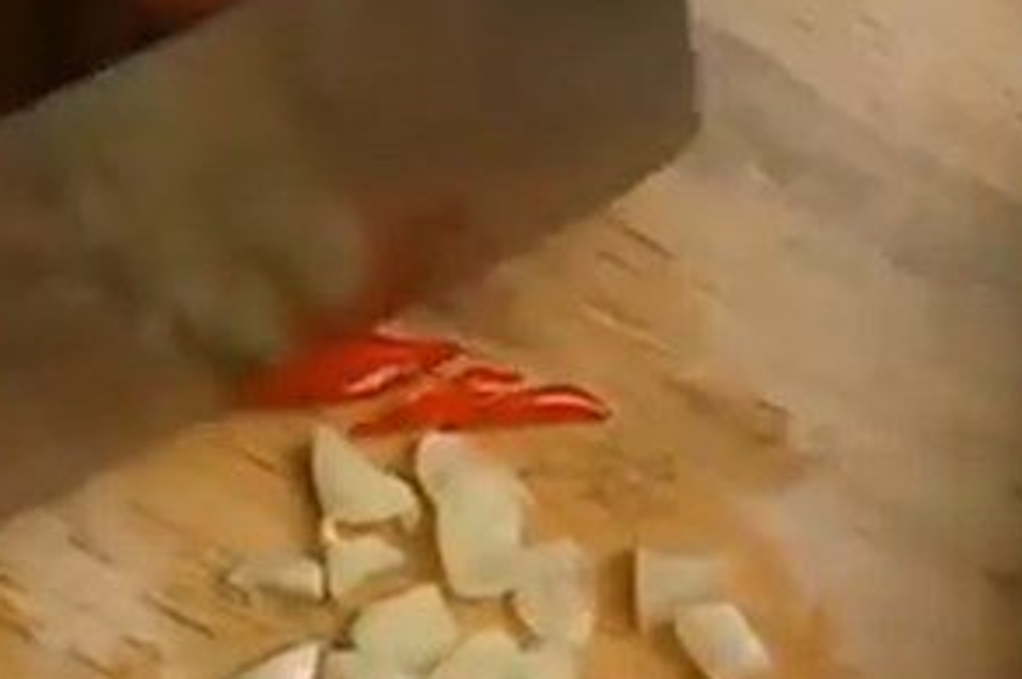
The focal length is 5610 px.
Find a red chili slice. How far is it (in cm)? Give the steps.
Location: (484, 404)
Endpoints: (355, 428), (603, 400)
Apparent size = sqrt((603 - 355)^2 + (428 - 400)^2) = 250 px
Physical size: about 2.7 cm
Distance from the camera = focal length * physical size / apparent size = 5610 * 2.7 / 250 = 60.6 cm
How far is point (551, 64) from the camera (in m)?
0.589
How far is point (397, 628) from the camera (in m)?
0.596
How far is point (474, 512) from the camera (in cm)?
60.0
